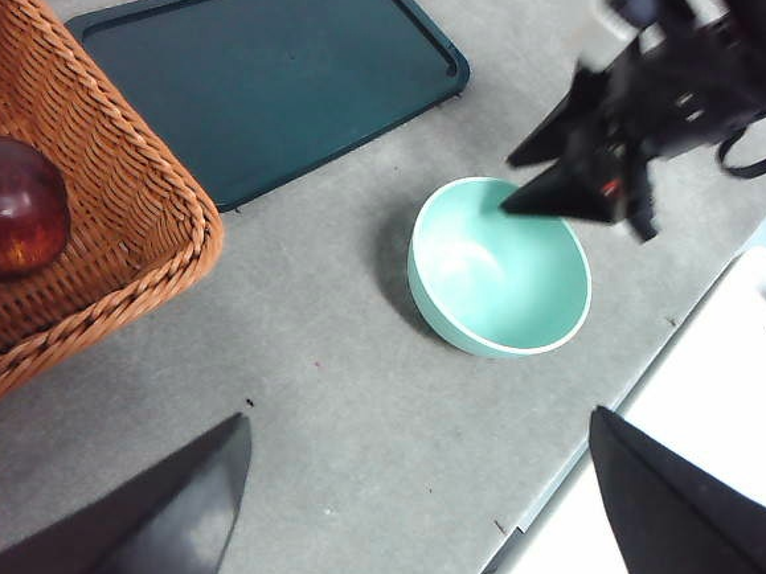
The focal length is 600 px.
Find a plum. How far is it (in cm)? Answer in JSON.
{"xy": [24, 205], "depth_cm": 27.0}
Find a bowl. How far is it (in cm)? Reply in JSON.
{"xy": [499, 269], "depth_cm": 43.0}
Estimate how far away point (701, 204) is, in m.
0.55
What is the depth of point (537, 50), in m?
0.56
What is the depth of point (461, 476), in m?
0.35
